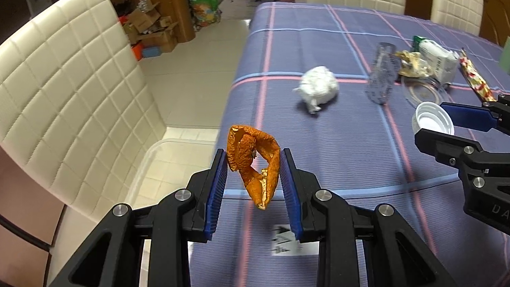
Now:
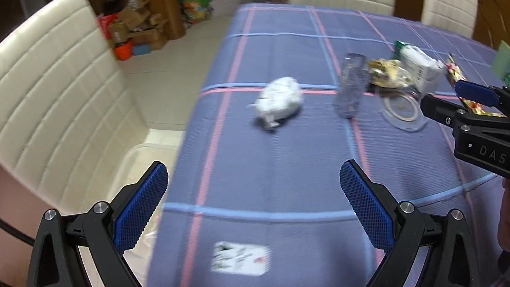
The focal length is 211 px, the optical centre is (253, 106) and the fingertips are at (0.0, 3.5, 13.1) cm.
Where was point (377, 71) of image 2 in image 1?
[402, 61]
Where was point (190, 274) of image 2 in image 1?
[246, 261]
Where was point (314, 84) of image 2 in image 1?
[345, 73]
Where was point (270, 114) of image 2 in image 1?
[313, 98]
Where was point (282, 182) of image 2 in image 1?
[330, 162]
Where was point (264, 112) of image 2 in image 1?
[310, 95]
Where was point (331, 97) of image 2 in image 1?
[362, 85]
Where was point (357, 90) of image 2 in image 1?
[390, 76]
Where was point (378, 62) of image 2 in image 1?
[402, 53]
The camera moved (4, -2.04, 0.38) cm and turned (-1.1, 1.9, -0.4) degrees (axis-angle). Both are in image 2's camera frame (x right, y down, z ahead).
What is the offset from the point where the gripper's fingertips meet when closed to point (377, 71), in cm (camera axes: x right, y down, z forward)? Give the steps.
Match in image 1: (402, 61)
Lens distortion: too large to triangulate
Estimated depth ≈ 24.1 cm
Right of the camera ≈ 16.4 cm
Down from the camera ≈ -4.7 cm
Offset = (right, down, depth) - fingertips = (16.4, -4.7, 24.1) - (0.0, 3.5, 13.1) = (16.4, -8.2, 11.0) cm
Between the fingers? no
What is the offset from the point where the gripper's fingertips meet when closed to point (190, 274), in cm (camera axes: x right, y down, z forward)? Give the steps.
Match in image 1: (246, 261)
Lens distortion: too large to triangulate
Estimated depth ≈ 12.4 cm
Right of the camera ≈ -5.1 cm
Down from the camera ≈ 13.5 cm
Offset = (right, down, depth) - fingertips = (-5.1, 13.5, 12.4) - (0.0, 3.5, 13.1) = (-5.1, 10.0, -0.7) cm
Between the fingers? no
